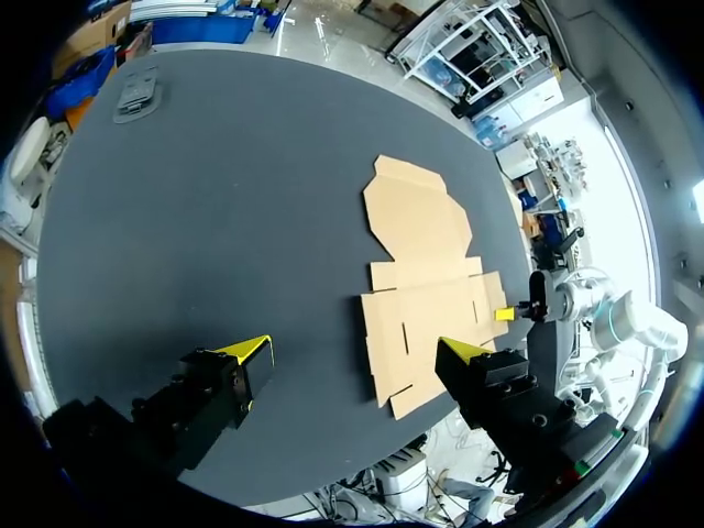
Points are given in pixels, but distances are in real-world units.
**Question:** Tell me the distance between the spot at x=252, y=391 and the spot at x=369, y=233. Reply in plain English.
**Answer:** Around 9.9 in.

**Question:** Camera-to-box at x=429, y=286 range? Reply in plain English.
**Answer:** The depth is 13.5 in.

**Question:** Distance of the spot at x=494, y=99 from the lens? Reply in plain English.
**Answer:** Around 99.8 in.

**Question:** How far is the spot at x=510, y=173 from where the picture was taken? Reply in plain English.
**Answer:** Somewhere near 119.5 in.

